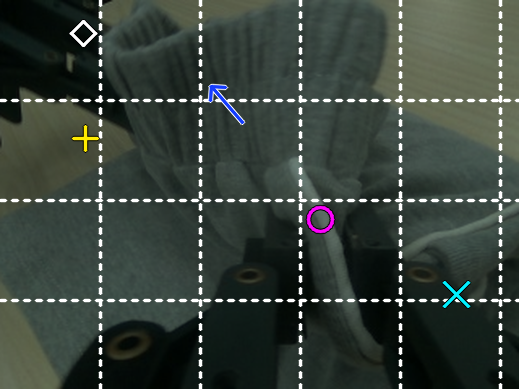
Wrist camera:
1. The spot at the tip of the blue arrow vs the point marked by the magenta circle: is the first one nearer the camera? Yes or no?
no
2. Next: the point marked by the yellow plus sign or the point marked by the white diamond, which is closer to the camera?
point marked by the white diamond
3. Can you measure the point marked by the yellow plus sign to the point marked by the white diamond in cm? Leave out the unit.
12.3
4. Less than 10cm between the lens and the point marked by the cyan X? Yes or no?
yes
